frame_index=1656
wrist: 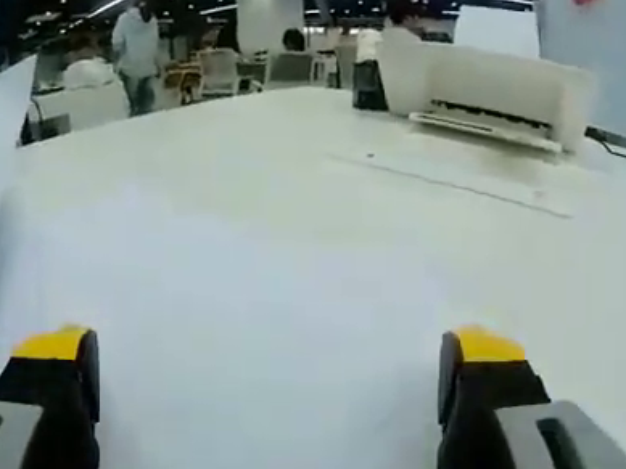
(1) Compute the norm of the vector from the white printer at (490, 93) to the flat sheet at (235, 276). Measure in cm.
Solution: It's about 54.5 centimeters.
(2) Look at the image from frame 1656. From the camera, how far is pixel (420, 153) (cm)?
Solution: 39.9 centimeters from the camera.
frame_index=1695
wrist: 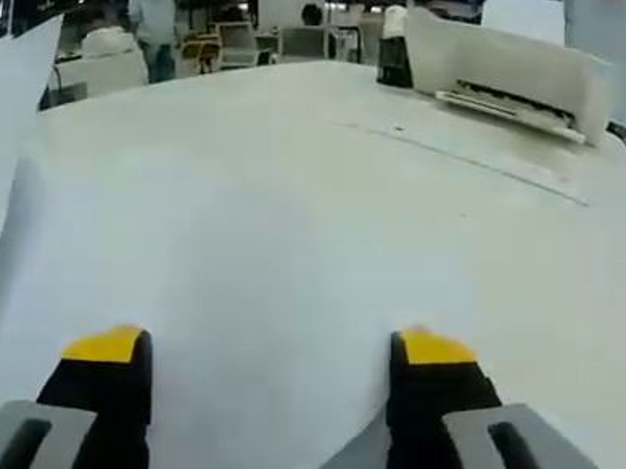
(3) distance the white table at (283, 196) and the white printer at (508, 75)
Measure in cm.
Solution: Approximately 50.7 centimeters.
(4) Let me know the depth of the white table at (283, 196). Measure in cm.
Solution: 22.8 centimeters.
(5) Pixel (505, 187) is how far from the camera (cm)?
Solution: Close to 26.3 centimeters.
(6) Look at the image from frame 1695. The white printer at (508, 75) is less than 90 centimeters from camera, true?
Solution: Yes
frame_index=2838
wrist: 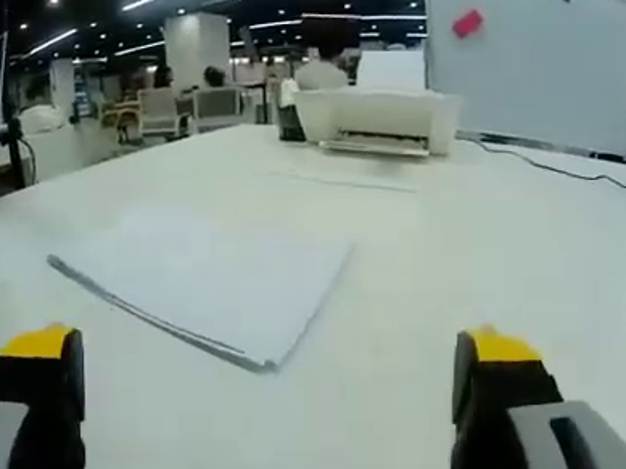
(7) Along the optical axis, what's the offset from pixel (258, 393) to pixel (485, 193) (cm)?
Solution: Around 33.0 centimeters, I think.
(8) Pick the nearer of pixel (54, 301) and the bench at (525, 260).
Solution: Pixel (54, 301) is in front.
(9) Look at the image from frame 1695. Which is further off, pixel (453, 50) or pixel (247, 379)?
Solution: Pixel (453, 50).
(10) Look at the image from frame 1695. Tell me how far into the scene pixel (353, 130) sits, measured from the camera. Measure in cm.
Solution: 35.8 centimeters or so.
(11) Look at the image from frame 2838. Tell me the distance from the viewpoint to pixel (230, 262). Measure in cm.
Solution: 33.5 centimeters.
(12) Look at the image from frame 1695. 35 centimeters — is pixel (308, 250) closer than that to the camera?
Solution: Yes
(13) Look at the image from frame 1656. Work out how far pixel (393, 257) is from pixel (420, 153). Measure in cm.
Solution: My estimate is 23.8 centimeters.
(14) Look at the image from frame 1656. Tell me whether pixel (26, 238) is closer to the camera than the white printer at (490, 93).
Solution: Yes
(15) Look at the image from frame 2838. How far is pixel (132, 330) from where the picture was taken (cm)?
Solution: It's 23.2 centimeters away.
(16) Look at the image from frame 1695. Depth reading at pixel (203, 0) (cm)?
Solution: 409.7 centimeters or so.
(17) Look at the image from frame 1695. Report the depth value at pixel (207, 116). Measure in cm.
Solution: 38.5 centimeters, roughly.
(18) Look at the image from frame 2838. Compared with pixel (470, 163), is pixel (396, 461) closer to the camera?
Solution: Yes
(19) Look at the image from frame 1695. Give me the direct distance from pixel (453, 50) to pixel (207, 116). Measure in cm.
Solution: Close to 43.4 centimeters.
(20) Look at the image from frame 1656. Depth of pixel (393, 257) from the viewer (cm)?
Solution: I'd say 20.6 centimeters.
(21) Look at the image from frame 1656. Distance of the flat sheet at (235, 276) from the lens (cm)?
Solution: I'd estimate 18.5 centimeters.
